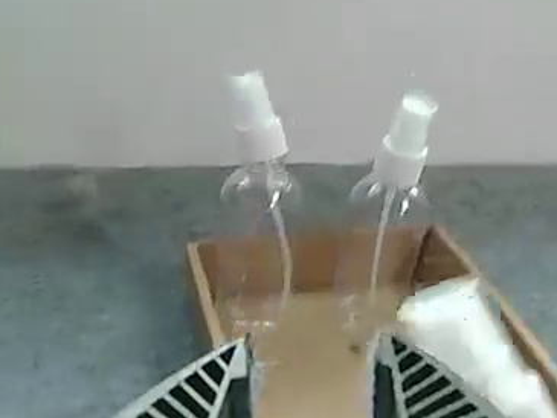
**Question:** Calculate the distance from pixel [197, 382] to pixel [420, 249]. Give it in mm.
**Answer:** 313 mm

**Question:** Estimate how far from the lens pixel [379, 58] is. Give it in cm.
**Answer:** 50.6 cm

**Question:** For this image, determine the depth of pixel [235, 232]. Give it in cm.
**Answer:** 33.7 cm

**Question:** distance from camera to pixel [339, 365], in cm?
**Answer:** 35.2 cm

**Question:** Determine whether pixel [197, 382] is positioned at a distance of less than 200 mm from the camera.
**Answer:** Yep

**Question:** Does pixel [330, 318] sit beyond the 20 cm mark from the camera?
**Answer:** Yep

